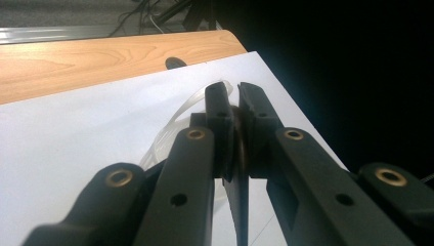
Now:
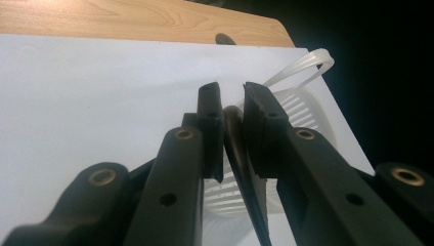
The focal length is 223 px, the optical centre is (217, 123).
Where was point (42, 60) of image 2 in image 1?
[14, 123]
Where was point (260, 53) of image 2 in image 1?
[208, 68]
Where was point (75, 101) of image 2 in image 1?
[46, 149]
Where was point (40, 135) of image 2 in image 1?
[22, 181]
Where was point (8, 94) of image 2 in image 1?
out of view
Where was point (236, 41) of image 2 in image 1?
[186, 61]
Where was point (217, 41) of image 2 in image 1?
[167, 66]
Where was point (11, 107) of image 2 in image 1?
out of view
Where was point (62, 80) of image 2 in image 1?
[33, 134]
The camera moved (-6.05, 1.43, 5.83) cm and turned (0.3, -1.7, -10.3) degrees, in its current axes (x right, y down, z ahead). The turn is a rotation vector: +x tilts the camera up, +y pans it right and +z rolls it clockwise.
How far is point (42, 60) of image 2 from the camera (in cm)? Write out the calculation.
Match in image 1: (14, 123)
Lens distortion: small
With the camera's turn undone = (14, 123) rotated by (-0.3, 1.7, 10.3) degrees = (29, 89)
Shift in y = 89 - 60 = 29 px
Pixels from centre = 89 - 123 = -34 px
Depth = (focal length × move down - pixels from centre × move ahead) / shift = (223 × 1.43 - (-34) × 5.83) / 29 = (318.89 - (-198.22)) / 29 = 517.11 / 29 = 17.8 cm
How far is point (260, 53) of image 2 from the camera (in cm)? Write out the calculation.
Match in image 1: (208, 68)
Lens distortion: small
With the camera's turn undone = (208, 68) rotated by (-0.3, 1.7, 10.3) degrees = (224, 69)
Shift in x = 224 - 260 = -36 px
Pixels from centre = 224 - 217 = 7 px
Depth = (focal length × move right - pixels from centre × move ahead) / shift = (223 × (-6.05) - 7 × 5.83) / (-36) = (-1349.15 - 40.81) / (-36) = -1389.96 / (-36) = 38.6 cm
